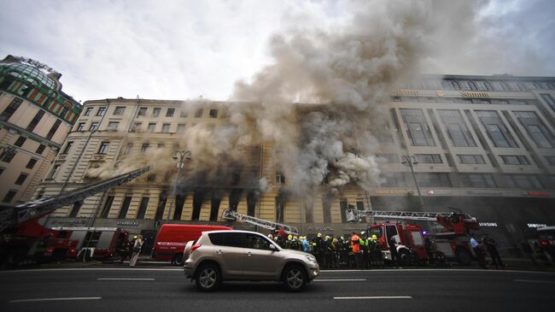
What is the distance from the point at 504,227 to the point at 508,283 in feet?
99.2

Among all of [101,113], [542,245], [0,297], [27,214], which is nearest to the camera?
[0,297]

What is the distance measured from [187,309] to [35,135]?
4961cm

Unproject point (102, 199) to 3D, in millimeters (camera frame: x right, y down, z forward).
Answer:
(-21175, 5281, 23859)

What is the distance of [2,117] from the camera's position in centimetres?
2934

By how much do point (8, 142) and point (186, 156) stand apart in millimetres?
31626

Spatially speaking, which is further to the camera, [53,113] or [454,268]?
[53,113]

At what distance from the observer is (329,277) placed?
8.39 meters

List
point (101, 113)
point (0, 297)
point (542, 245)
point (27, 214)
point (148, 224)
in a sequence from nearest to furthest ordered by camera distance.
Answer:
point (0, 297)
point (27, 214)
point (542, 245)
point (148, 224)
point (101, 113)

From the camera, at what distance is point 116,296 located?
17.3 ft

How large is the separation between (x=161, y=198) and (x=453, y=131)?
45882 mm

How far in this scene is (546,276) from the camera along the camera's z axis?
29.1ft

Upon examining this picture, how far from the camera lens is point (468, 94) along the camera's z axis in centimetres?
3766

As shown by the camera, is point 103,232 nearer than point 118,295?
No

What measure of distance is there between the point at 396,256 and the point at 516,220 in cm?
2957

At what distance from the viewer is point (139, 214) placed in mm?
23688

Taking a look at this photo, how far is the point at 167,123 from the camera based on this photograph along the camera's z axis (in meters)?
29.7

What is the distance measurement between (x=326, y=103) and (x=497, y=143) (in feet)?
106

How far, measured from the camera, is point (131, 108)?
30766 millimetres

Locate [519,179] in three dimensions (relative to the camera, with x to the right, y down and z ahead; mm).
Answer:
(36198, 3447, 29422)

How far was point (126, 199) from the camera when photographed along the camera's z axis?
79.6 ft

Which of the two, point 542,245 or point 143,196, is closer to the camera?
point 542,245

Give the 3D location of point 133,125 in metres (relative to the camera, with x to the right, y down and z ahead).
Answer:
(-21.59, -4.61, 29.53)
